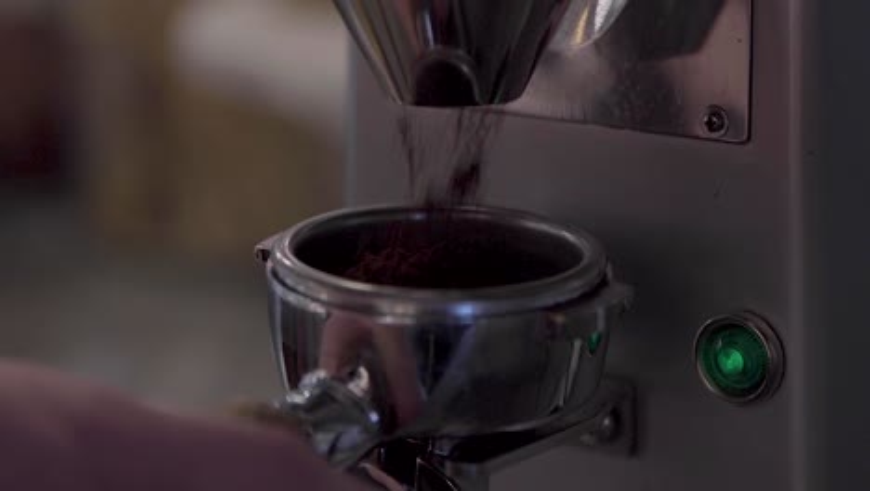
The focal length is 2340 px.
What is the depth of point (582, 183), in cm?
53.7
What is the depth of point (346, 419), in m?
0.471
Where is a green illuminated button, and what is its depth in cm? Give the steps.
Pixel: (737, 359)
Edge pixels: (705, 326), (764, 389)
Size in the image = √((764 - 705)² + (389 - 326)²) = 86 px
Actual size ≈ 1.9 cm
Distance = focal length · actual size / size in the image = 2340 · 1.9 / 86 = 51.7 cm
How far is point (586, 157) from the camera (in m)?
0.535
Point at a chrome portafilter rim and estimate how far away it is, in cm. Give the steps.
Pixel: (435, 298)
Edge pixels: (272, 265), (606, 268)
Size in the image = √((606 - 272)² + (268 - 265)²) = 334 px
Actual size ≈ 6.8 cm
Distance = focal length · actual size / size in the image = 2340 · 6.8 / 334 = 47.6 cm
